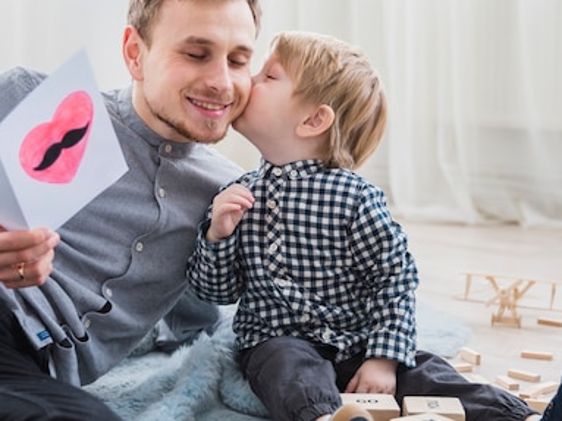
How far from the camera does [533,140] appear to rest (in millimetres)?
3040

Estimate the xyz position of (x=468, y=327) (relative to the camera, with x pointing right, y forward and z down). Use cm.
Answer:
(33, 204, 20)

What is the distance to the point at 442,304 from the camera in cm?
223

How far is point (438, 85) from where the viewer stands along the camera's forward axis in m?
3.16

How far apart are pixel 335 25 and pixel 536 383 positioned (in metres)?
1.78

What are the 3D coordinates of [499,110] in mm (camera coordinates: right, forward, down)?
(576, 3123, -263)

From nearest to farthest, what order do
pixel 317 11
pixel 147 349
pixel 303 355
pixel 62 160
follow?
1. pixel 62 160
2. pixel 303 355
3. pixel 147 349
4. pixel 317 11

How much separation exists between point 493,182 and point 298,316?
68.4 inches

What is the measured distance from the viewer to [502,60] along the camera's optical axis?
311cm

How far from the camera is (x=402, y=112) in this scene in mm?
3206

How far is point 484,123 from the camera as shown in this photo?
3.14 metres

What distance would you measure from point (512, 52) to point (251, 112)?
5.62 feet

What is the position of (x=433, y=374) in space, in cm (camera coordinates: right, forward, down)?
(19, 149, 21)

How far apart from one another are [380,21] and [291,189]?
1.84 m

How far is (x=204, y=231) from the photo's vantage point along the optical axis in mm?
1542

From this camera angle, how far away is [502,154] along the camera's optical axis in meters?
3.14

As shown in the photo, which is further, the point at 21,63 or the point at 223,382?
the point at 21,63

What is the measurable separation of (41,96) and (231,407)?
62cm

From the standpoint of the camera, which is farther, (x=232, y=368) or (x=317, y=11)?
(x=317, y=11)

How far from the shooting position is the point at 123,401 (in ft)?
5.07

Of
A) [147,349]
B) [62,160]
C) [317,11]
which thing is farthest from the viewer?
[317,11]

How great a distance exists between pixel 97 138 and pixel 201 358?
541 millimetres

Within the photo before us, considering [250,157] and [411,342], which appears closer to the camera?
[411,342]
